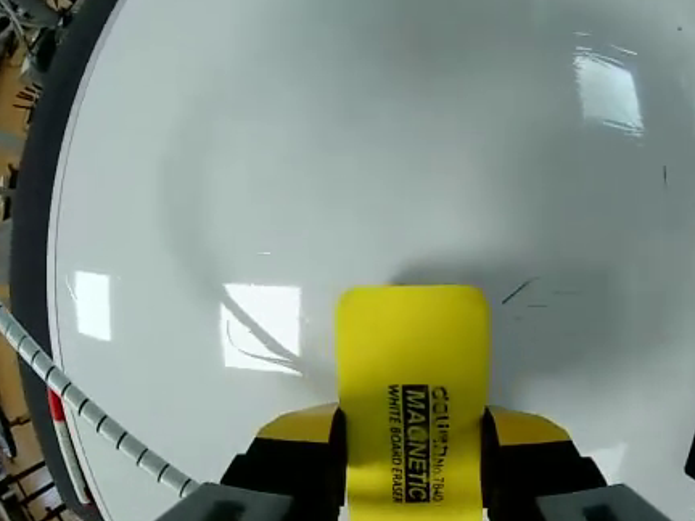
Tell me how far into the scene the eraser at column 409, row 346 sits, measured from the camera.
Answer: About 3.8 inches
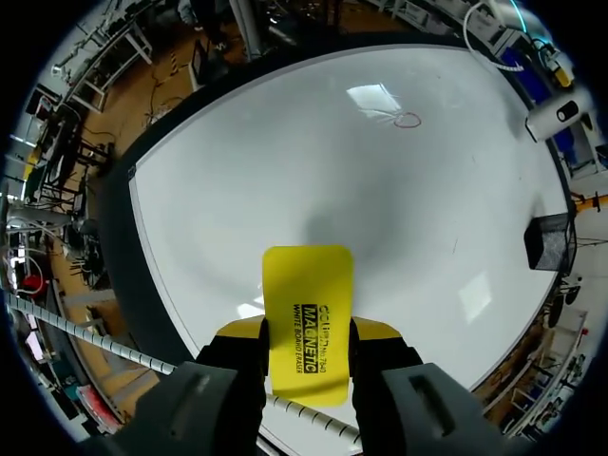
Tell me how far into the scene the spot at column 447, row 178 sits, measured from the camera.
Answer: About 7.6 inches
